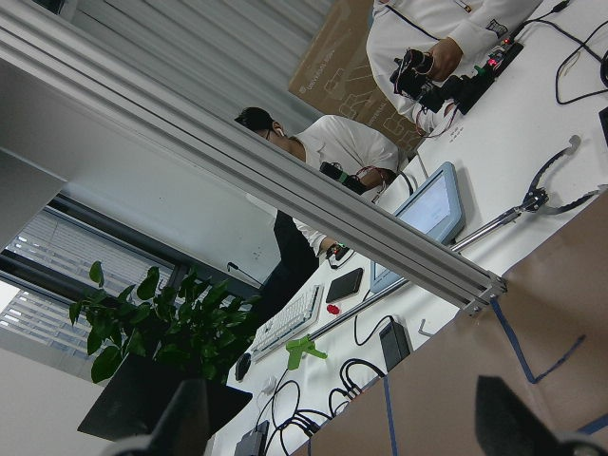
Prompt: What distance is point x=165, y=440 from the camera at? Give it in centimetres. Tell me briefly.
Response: From the viewpoint of this photo, point x=165, y=440 is 11.0 cm away.

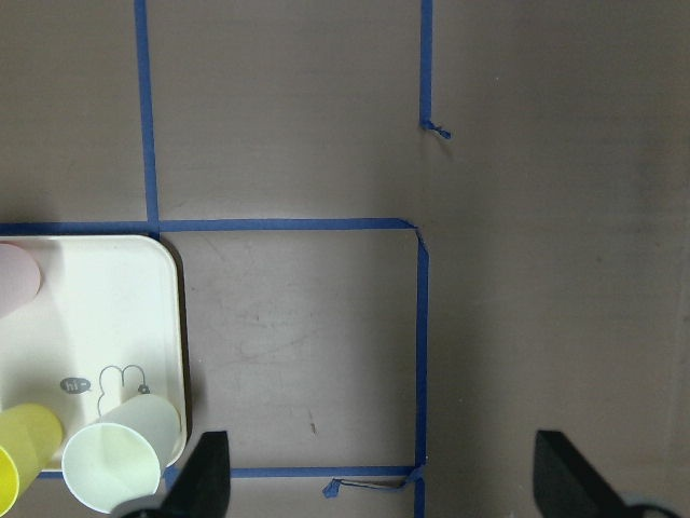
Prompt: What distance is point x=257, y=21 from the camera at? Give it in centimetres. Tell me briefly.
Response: From the viewpoint of this photo, point x=257, y=21 is 41.9 cm away.

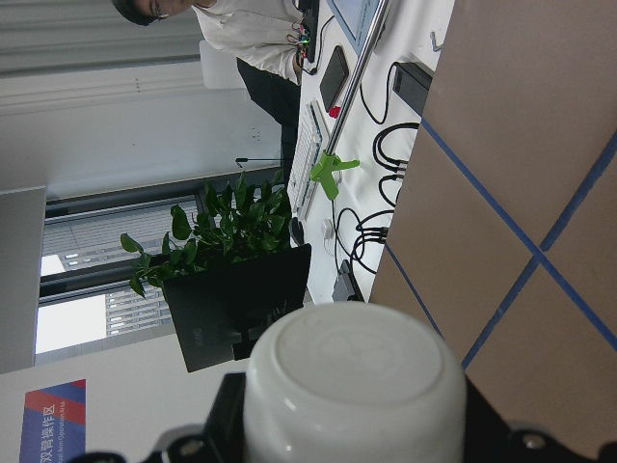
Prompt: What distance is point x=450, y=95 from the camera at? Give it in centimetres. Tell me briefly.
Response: From the viewpoint of this photo, point x=450, y=95 is 51.7 cm away.

